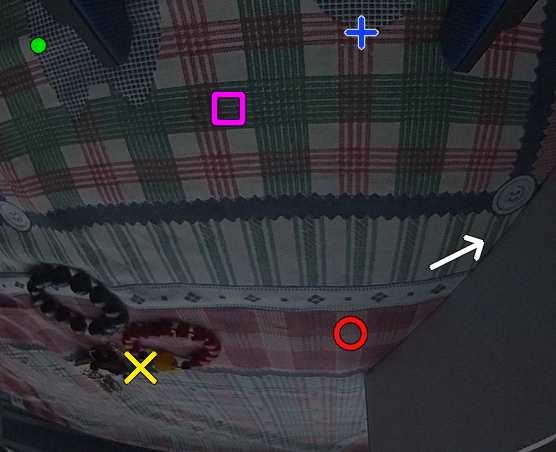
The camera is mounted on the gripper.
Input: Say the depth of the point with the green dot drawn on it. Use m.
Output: 0.100 m
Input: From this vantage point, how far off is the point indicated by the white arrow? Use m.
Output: 0.160 m
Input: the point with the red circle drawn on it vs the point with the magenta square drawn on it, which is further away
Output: The point with the red circle drawn on it
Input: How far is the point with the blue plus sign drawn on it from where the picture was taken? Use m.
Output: 0.098 m
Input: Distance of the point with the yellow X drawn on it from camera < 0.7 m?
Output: Yes
